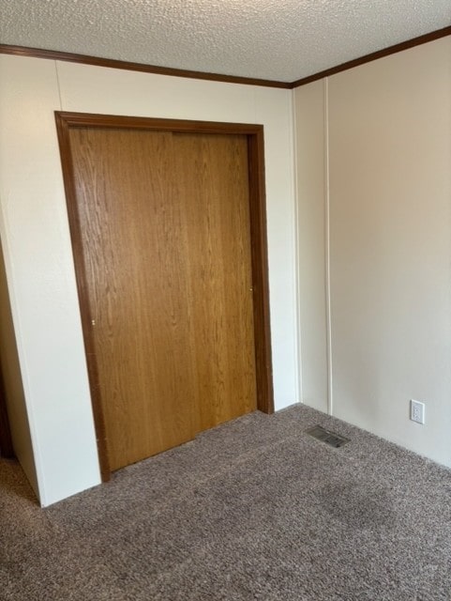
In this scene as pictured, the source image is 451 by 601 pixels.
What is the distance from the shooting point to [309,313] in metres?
3.32

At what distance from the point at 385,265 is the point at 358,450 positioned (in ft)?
3.72

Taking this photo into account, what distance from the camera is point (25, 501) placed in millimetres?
2496

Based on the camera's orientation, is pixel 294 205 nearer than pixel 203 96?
No

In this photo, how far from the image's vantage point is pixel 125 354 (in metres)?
2.72

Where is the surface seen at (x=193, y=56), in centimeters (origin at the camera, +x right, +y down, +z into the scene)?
(-17, -128, 243)

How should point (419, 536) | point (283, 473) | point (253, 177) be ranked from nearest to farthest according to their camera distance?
point (419, 536) → point (283, 473) → point (253, 177)

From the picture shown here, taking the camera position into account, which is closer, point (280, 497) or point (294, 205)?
point (280, 497)

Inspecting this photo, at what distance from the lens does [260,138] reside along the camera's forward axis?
3053 millimetres

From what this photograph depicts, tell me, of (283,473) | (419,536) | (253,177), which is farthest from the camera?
(253,177)

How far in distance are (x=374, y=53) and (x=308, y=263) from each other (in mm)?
1333

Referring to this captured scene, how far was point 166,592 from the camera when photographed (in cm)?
186

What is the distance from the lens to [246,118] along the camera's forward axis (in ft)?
9.75

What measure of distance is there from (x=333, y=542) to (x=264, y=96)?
2623 mm

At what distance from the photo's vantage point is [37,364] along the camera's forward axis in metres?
2.35

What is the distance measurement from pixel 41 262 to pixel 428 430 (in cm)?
231

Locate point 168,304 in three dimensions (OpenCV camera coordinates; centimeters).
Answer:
(-35, 3, 285)

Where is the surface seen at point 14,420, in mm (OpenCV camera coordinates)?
(-1274, 722, 2781)

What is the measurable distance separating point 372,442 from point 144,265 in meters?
1.79

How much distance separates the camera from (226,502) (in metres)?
2.39

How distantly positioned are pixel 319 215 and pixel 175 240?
39.2 inches

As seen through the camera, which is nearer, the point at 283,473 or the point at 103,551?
the point at 103,551

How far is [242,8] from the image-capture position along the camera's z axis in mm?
1878
